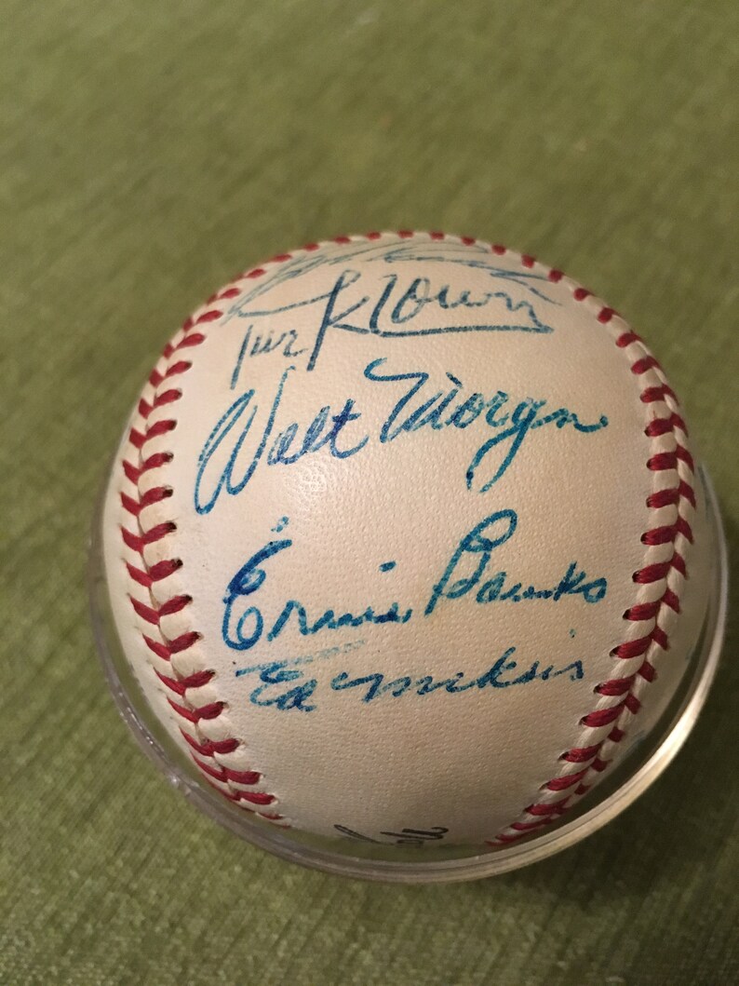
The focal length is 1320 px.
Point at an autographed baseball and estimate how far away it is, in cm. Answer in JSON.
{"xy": [404, 542], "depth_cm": 14.9}
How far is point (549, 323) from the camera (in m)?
0.164
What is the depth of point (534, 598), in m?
0.150
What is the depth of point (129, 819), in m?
0.205
